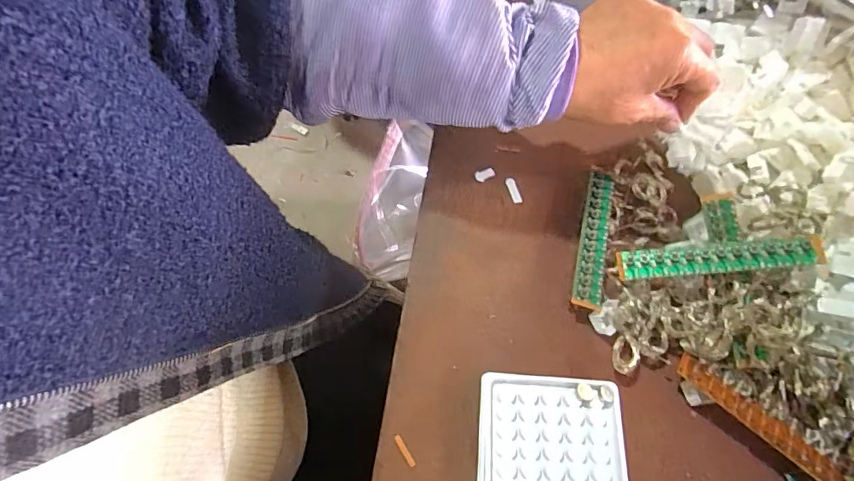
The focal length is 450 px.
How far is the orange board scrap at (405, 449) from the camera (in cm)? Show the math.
Edges: (395, 435), (413, 467)
Actual size ≈ 2.5 cm
Size in pixels = √((413 − 395)² + (467 − 435)²) = 37 px
Depth = focal length × actual size ÷ size in pixels = 450 × 2.5 ÷ 37 = 30.4 cm
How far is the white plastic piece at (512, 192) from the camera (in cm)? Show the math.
Edges: (507, 177), (519, 204)
Actual size ≈ 2.5 cm
Size in pixels = √((519 − 507)² + (204 − 177)²) = 30 px
Depth = focal length × actual size ÷ size in pixels = 450 × 2.5 ÷ 30 = 37.5 cm
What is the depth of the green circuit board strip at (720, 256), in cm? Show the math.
Edges: (616, 265), (823, 250)
Actual size ≈ 15.0 cm
Size in pixels = √((823 − 616)² + (265 − 250)²) = 208 px
Depth = focal length × actual size ÷ size in pixels = 450 × 15.0 ÷ 208 = 32.5 cm
